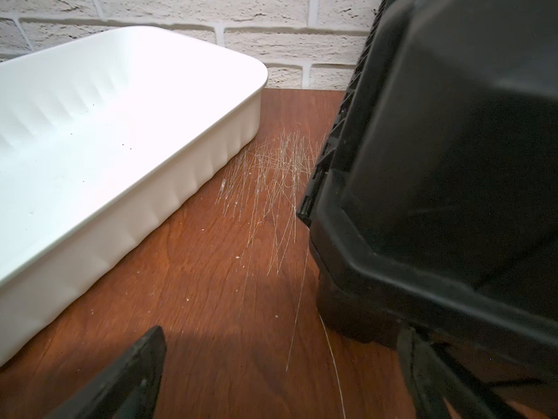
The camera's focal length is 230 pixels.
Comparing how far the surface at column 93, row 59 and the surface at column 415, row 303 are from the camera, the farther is the surface at column 93, row 59.
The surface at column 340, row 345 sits 6.0 in from the camera.
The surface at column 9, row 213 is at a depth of 8.1 in.
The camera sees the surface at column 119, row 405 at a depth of 2.5 in.
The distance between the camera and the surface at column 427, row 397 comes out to 3.2 in.
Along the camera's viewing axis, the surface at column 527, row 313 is 2.4 in out.
